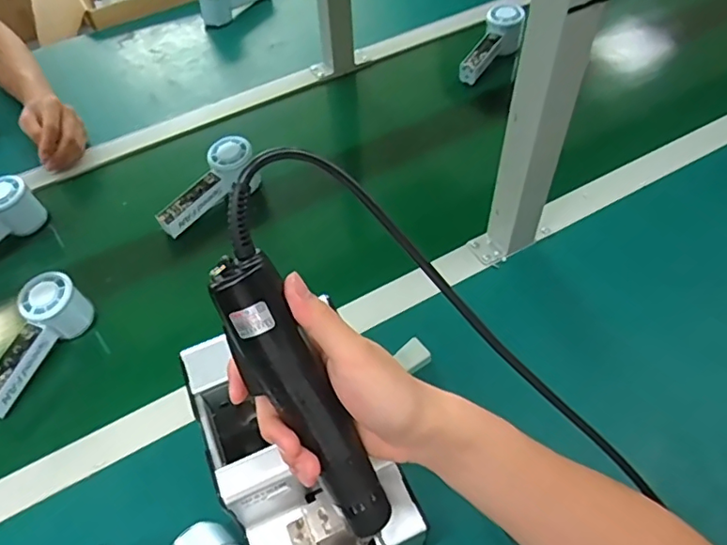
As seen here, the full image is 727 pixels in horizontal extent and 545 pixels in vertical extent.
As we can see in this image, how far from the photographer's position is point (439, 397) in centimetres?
34.0

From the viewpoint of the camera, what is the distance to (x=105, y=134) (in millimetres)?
844

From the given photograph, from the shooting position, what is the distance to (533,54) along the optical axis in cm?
47.4

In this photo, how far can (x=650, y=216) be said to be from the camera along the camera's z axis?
23.98 inches

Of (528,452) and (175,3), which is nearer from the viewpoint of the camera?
(528,452)

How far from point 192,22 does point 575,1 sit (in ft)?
2.638

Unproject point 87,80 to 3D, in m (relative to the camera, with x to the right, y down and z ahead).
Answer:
(-0.464, -0.323, 0.916)

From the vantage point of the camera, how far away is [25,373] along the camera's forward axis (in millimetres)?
564

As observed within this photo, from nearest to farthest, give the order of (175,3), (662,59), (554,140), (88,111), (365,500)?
(365,500) → (554,140) → (88,111) → (175,3) → (662,59)

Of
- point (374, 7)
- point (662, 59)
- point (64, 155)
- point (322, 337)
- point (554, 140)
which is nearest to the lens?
point (322, 337)

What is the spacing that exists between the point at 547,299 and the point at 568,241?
7.1cm

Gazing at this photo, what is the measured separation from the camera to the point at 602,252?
0.606m

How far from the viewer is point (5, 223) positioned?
68.8 centimetres

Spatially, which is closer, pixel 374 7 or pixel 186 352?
pixel 186 352

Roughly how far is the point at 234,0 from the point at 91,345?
698 mm

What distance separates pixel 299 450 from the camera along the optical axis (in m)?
0.324

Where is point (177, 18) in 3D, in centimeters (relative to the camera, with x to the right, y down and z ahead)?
(-34.7, -47.4, 102.2)

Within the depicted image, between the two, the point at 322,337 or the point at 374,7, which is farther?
the point at 374,7

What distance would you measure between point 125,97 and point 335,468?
30.56 inches

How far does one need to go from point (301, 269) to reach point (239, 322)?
498mm

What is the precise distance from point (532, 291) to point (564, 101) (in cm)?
21.9

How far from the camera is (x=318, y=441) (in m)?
0.336

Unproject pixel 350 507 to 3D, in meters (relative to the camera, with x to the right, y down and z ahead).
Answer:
(-0.008, 0.147, 0.348)
